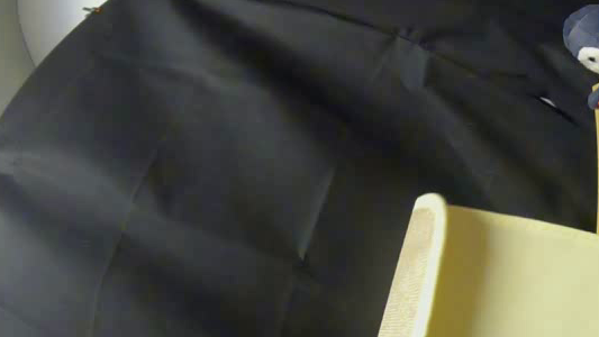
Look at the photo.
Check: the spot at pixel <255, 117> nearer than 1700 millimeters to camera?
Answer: yes
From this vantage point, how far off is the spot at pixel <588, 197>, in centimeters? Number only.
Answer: 70.4
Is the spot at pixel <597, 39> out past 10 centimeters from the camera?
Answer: yes
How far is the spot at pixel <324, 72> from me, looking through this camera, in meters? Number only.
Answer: 0.796
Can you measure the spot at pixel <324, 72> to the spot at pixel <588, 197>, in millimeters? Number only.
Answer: 721
